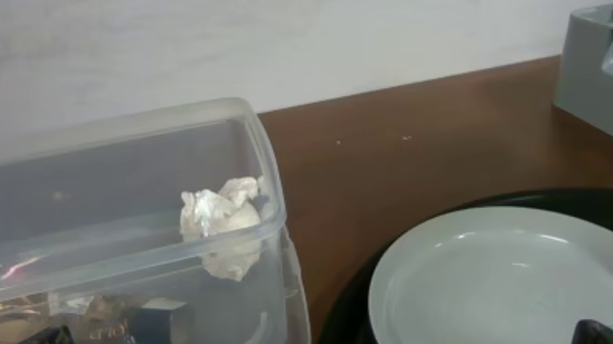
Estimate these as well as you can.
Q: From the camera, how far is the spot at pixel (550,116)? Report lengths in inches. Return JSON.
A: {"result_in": 21.4}
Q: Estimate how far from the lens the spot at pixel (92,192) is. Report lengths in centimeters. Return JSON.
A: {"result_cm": 40.6}
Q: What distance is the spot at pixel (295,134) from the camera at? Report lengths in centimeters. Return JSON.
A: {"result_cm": 57.1}
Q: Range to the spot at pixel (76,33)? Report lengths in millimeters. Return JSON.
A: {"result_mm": 542}
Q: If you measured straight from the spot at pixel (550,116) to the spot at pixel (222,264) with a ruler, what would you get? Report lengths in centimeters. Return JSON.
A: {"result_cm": 44.4}
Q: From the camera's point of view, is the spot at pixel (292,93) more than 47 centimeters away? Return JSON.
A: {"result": true}
